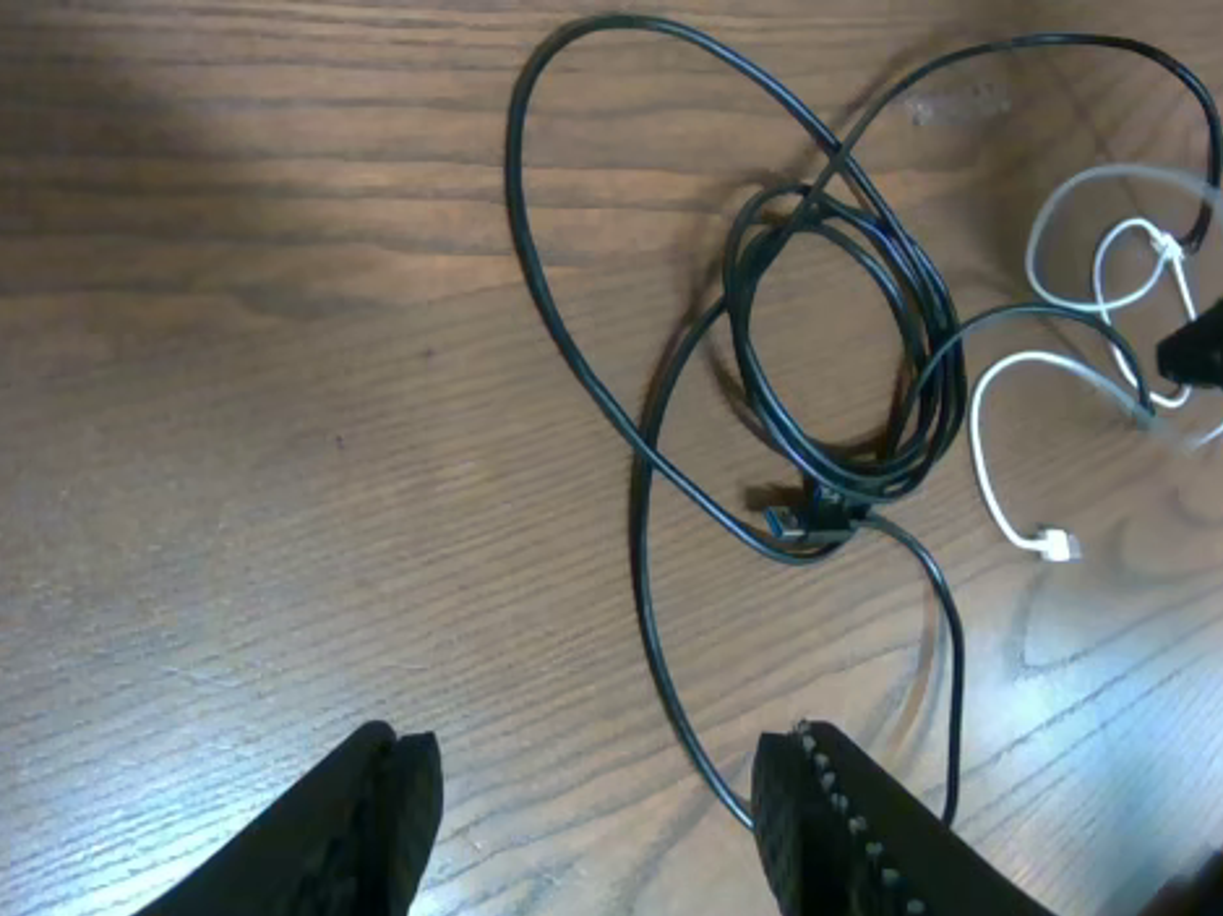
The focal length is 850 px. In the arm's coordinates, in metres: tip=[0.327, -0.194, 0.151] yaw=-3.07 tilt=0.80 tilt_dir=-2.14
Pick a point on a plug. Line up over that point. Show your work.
Plug: at (1060, 549)
Spot straight below the gripper: (289, 671)
Gap right in the picture ≈ 0.358 m
Gap up in the picture ≈ 0.047 m
Picture right, in the arm's axes = (cos(yaw), sin(yaw)) = (cos(-3.07), sin(-3.07)) = (-0.997, -0.072)
Picture up, in the arm's axes = (-sin(yaw), cos(yaw)) = (0.072, -0.997)
Move = gap right × picture right + gap up × picture up = 0.358 × (-0.997, -0.072) + 0.047 × (0.072, -0.997) = (-0.354, -0.073) m
New position = tip + move = (0.327, -0.194) + (-0.354, -0.073) = (-0.027, -0.267) m
Length of the move = √((-0.354)² + (-0.073)²) = 0.361 m
Lined up already (within 0.02 m)? 0.361 ≥ 0.02, so no
